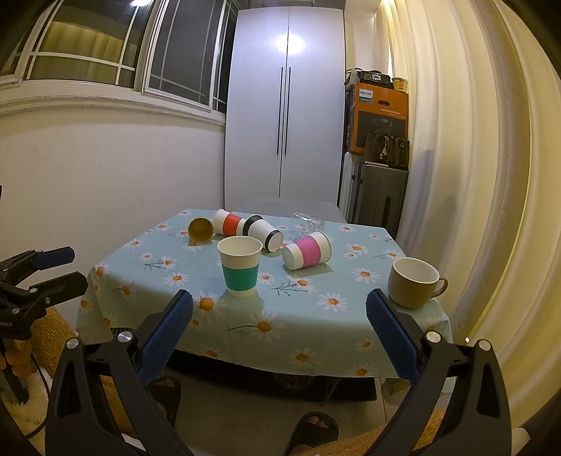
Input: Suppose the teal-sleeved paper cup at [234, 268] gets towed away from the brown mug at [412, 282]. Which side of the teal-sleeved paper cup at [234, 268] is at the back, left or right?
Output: Right
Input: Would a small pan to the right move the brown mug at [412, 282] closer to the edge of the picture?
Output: No
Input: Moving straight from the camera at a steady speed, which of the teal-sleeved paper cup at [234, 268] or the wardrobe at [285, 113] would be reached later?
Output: The wardrobe
